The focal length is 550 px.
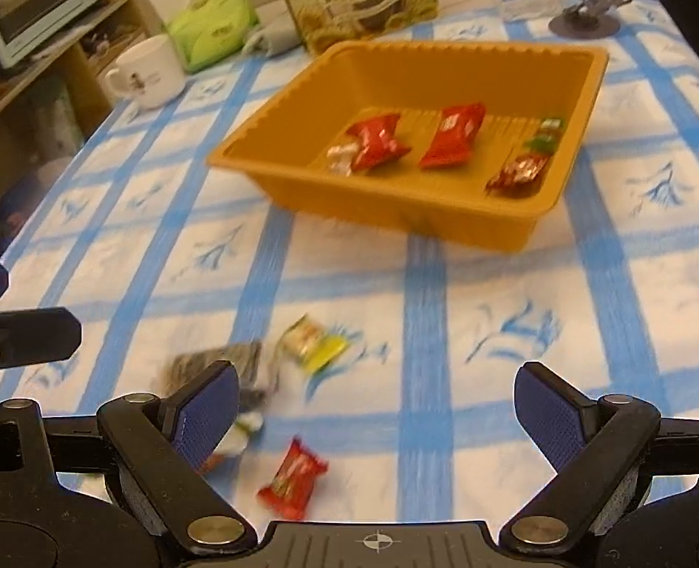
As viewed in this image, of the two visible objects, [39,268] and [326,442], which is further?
[39,268]

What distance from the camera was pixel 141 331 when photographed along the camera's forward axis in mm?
405

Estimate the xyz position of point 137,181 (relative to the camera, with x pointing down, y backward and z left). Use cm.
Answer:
(-11.0, -57.7, 23.7)

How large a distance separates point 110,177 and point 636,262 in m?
0.56

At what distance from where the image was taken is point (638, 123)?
0.41 m

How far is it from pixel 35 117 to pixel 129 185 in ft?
3.27

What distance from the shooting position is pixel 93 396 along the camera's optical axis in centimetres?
37.1

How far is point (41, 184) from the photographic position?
118.8 cm

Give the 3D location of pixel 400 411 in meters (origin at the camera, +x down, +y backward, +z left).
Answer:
(0.071, -0.299, -0.028)

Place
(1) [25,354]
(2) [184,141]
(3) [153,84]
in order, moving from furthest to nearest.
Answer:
1. (3) [153,84]
2. (2) [184,141]
3. (1) [25,354]

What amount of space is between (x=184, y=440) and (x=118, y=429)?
0.057 ft

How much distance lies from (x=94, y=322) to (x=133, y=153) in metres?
0.29

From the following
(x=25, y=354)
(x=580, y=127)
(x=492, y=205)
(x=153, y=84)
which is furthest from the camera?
(x=153, y=84)

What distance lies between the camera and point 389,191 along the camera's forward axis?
33.0 cm

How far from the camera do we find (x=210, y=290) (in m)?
0.41

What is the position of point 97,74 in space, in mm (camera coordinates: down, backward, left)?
(-525, -1247, 657)

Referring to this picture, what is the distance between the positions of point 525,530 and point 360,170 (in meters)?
0.42

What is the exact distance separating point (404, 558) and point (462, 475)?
0.737ft

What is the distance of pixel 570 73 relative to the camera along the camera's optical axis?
0.40 metres

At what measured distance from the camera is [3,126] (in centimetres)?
133.4

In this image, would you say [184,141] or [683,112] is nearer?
[683,112]

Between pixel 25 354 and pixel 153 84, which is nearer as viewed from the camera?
pixel 25 354

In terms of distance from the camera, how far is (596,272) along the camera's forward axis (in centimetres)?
32.1
